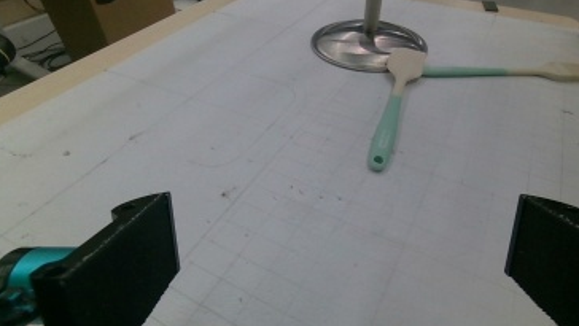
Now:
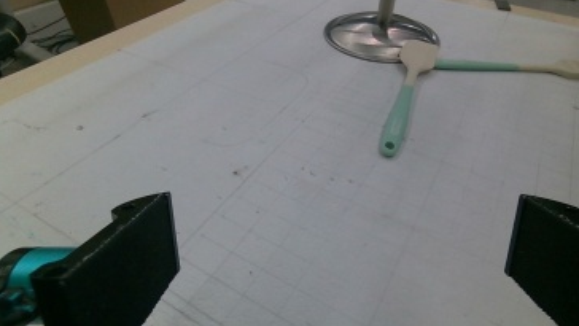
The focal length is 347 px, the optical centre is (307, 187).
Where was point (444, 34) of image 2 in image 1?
[432, 39]
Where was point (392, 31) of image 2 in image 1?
[379, 38]
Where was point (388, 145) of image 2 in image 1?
[377, 159]
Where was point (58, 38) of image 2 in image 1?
[49, 52]
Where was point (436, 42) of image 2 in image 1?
[423, 48]
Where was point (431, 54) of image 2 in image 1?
[419, 62]
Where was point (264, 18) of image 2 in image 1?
[251, 30]
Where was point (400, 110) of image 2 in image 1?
[388, 122]
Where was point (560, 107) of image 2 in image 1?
[549, 111]
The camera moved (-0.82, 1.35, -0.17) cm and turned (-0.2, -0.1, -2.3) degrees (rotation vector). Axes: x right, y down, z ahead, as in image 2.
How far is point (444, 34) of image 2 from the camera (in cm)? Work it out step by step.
In image 1: (432, 39)
Lens distortion: small
Without the rotation = (432, 39) rotated by (0.2, 0.1, 2.3) degrees = (439, 43)
Parallax in y = 43 - 34 = 9 px, too small to triangulate
Depth ≈ 46.1 cm
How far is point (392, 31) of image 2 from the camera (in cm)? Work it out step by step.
In image 1: (379, 38)
Lens distortion: small
Without the rotation = (379, 38) rotated by (0.2, 0.1, 2.3) degrees = (386, 40)
Parallax in y = 40 - 31 = 9 px, too small to triangulate
Depth ≈ 44.6 cm
